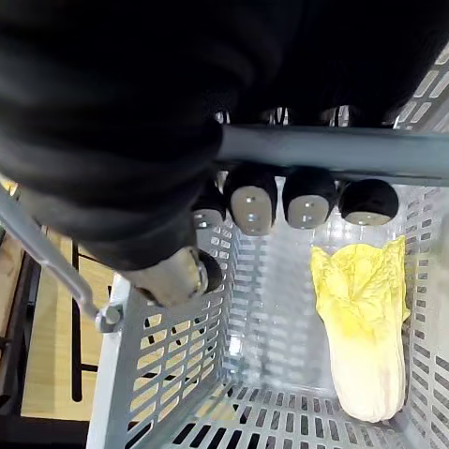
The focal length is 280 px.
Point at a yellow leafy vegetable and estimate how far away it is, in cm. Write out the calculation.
Location: (360, 280)
Endpoints: (356, 244), (378, 420)
Size in pixels = √((378 − 356)² + (420 − 244)²) = 177 px
Actual size ≈ 16.3 cm
Distance = focal length × actual size / size in pixels = 280 × 16.3 / 177 = 25.8 cm
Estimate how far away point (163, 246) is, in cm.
7.2
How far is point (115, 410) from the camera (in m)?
0.175
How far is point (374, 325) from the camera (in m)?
0.266
